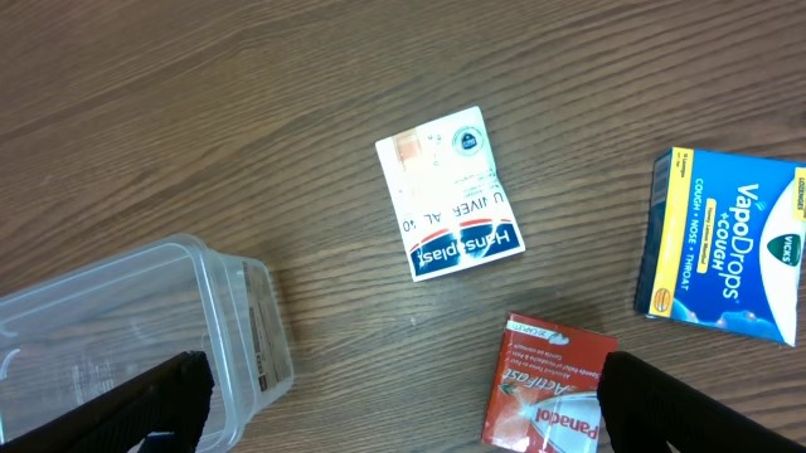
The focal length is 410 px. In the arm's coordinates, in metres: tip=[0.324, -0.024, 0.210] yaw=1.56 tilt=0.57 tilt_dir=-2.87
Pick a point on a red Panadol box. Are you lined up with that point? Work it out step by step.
Red Panadol box: pixel (544, 414)
Going straight down, the gripper lands at: (452, 304)
Error right in the image ≈ 0.061 m
Error up in the image ≈ -0.066 m
Image right, in the arm's axes = (cos(yaw), sin(yaw)) = (cos(1.56), sin(1.56)) = (0.011, 1.000)
Image up, in the arm's axes = (-sin(yaw), cos(yaw)) = (-1.000, 0.011)
Move = error right × image right + error up × image up = 0.061 × (0.011, 1.000) + (-0.066) × (-1.000, 0.011) = (0.067, 0.060) m
Goal = tip + move = (0.324, -0.024) + (0.067, 0.060) = (0.391, 0.036) m
Length of the move = √(0.067² + 0.060²) = 0.090 m
Lined up (within 0.02 m)? 0.090 ≥ 0.02, so no
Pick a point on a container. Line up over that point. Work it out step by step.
Container: pixel (174, 297)
Going straight down, the gripper lands at: (452, 304)
Error right in the image ≈ -0.243 m
Error up in the image ≈ 0.000 m
Image right, in the arm's axes = (cos(yaw), sin(yaw)) = (cos(1.56), sin(1.56)) = (0.011, 1.000)
Image up, in the arm's axes = (-sin(yaw), cos(yaw)) = (-1.000, 0.011)
Move = error right × image right + error up × image up = -0.243 × (0.011, 1.000) + 0.000 × (-1.000, 0.011) = (-0.003, -0.243) m
Goal = tip + move = (0.324, -0.024) + (-0.003, -0.243) = (0.321, -0.267) m
Length of the move = √((-0.003)² + (-0.243)²) = 0.243 m
Lined up before moving (within 0.02 m)? 0.243 ≥ 0.02, so no
